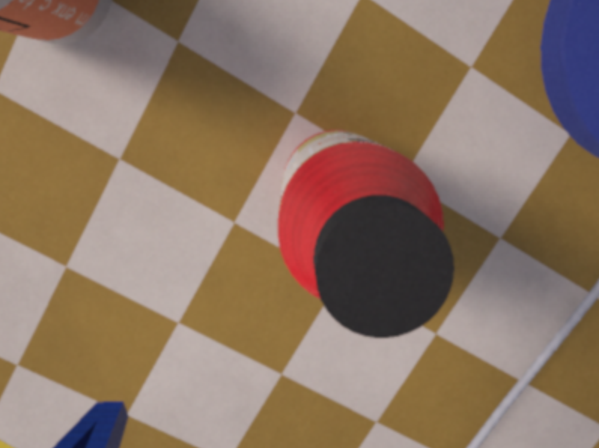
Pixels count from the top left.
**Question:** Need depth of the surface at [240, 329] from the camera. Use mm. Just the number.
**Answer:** 279

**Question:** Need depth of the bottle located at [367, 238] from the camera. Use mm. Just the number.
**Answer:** 120

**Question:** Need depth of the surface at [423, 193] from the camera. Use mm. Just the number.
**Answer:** 151

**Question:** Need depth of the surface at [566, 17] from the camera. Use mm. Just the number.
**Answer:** 231

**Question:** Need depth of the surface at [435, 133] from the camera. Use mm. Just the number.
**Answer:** 261

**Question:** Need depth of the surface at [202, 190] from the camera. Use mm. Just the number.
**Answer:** 265

